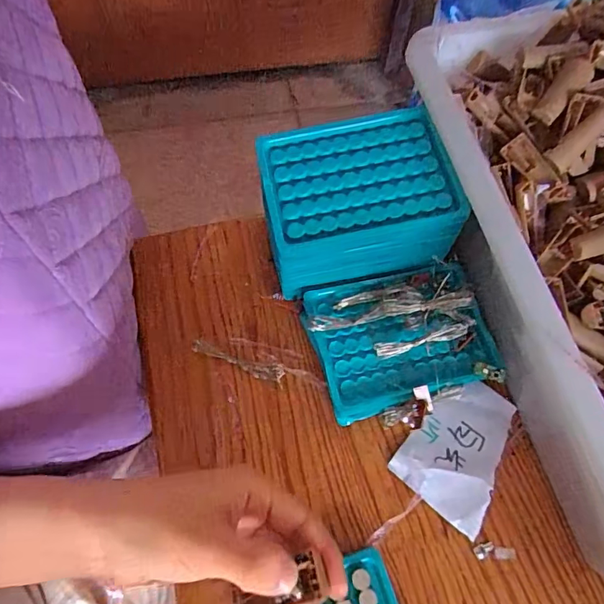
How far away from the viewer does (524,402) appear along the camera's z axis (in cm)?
35.0

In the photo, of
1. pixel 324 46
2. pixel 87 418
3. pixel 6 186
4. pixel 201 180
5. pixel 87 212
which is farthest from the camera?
pixel 324 46

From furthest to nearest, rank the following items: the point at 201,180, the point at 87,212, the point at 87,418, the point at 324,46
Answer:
1. the point at 324,46
2. the point at 201,180
3. the point at 87,418
4. the point at 87,212

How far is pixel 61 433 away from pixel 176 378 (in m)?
0.084

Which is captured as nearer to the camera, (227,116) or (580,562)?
(580,562)

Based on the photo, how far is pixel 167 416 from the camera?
1.142 ft

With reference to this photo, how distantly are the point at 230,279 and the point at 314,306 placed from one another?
8.2 cm

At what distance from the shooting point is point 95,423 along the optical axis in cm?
33.9

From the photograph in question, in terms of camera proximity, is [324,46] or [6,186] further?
[324,46]

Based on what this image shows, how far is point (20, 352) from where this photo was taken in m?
0.247

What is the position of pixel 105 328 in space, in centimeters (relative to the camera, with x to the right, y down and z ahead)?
(-12.4, 1.7, 30.0)

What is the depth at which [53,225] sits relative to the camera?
0.240 meters

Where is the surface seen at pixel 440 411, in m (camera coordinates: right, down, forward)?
(0.103, 0.081, 0.350)

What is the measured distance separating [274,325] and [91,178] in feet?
0.548

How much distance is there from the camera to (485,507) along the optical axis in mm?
320

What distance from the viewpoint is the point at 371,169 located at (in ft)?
1.085

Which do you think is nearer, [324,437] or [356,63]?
[324,437]

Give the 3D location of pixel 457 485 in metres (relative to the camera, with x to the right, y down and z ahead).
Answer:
(0.106, 0.126, 0.325)

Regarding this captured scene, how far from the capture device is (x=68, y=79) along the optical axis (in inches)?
11.71

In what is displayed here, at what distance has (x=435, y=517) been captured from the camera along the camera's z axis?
322mm

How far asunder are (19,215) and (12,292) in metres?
0.036

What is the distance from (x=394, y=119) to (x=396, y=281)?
0.118 meters
